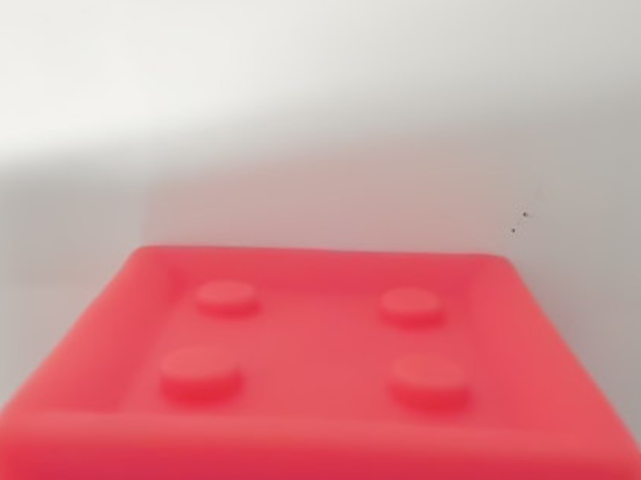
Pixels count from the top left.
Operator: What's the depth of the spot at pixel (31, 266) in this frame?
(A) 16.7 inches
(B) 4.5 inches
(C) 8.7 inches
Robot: (B)
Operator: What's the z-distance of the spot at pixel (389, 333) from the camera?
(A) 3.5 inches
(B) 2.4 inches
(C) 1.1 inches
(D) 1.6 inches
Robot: (A)
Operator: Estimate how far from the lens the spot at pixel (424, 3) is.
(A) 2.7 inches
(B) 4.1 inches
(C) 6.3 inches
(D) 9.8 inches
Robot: (B)
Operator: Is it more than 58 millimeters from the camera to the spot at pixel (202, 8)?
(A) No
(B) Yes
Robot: (B)
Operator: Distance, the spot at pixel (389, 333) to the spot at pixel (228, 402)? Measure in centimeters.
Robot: 2.3 centimeters
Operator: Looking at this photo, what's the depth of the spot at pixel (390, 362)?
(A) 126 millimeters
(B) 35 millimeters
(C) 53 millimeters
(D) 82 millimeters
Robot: (D)
